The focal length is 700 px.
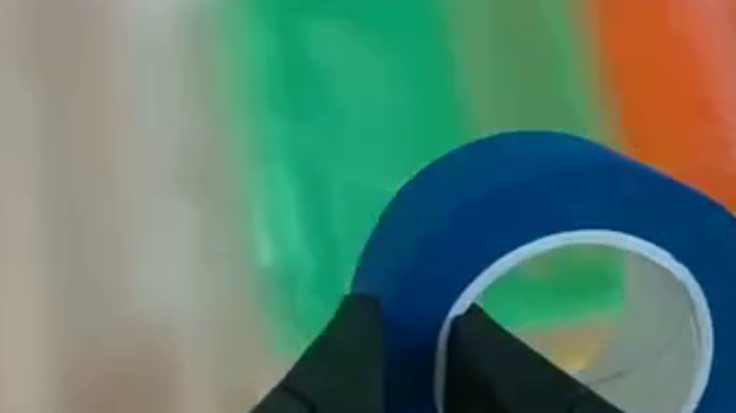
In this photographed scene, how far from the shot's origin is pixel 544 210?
0.10 metres

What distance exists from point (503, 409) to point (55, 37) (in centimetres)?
20.3

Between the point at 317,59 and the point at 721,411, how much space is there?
0.602ft

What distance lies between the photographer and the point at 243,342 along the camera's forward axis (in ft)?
0.74

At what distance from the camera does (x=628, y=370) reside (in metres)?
0.12

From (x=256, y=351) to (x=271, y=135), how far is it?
0.241 feet

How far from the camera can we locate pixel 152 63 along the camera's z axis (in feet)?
0.77

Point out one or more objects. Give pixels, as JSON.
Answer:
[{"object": "roll", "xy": [561, 303]}]

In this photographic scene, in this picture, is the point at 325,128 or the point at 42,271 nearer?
the point at 42,271

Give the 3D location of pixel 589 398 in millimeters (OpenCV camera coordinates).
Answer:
(23, 20, 74)

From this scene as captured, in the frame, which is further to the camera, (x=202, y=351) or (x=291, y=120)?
(x=291, y=120)

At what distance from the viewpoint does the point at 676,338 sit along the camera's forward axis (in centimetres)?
11.1

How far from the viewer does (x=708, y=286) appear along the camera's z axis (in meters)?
0.10

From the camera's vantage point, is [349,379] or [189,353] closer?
[349,379]

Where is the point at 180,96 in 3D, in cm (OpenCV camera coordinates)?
(-6.3, -3.7, 23.5)

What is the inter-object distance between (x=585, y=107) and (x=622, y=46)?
103 mm

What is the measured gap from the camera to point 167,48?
0.24 meters

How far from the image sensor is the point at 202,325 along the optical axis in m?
0.22
